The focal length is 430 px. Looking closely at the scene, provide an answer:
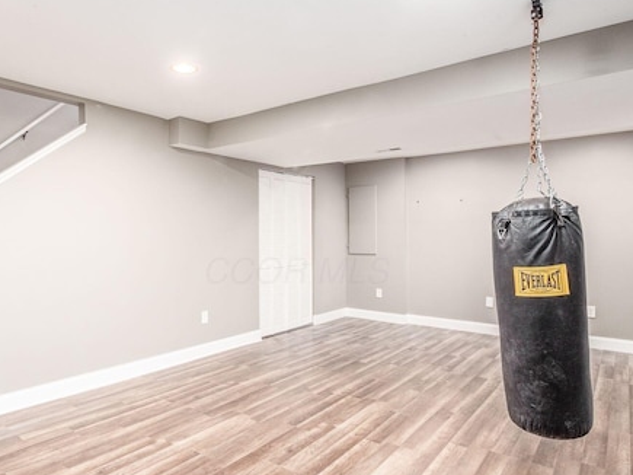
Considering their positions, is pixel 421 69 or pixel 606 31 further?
pixel 421 69

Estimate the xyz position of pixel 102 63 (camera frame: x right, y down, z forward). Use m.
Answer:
(-1.41, -1.13, 2.85)

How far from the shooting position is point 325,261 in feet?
21.2

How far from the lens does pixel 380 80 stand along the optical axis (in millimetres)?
3293

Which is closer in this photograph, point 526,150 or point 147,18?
point 147,18

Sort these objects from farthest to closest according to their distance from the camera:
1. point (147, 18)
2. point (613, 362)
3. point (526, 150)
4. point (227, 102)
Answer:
point (526, 150) → point (613, 362) → point (227, 102) → point (147, 18)

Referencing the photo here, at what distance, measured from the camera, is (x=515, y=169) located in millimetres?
5470

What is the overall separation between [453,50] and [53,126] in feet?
12.5

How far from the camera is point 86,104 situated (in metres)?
3.59

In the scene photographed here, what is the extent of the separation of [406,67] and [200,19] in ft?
4.64

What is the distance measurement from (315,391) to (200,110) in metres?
2.67

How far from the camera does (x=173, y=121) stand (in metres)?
4.20

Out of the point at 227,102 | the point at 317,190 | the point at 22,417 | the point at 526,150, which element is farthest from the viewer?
the point at 317,190

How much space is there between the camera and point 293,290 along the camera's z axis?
586cm

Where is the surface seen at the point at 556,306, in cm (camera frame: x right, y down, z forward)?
(89, 26, 162)

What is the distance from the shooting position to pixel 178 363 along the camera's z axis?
4.19m

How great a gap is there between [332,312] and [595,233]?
11.4 ft

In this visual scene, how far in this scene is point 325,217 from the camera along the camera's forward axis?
6483mm

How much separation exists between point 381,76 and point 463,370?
2.74 meters

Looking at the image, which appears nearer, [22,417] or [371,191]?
[22,417]

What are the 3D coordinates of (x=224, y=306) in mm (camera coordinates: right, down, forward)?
(-1044, 792, 4772)

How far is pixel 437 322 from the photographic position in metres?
5.98

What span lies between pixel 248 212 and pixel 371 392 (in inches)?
102
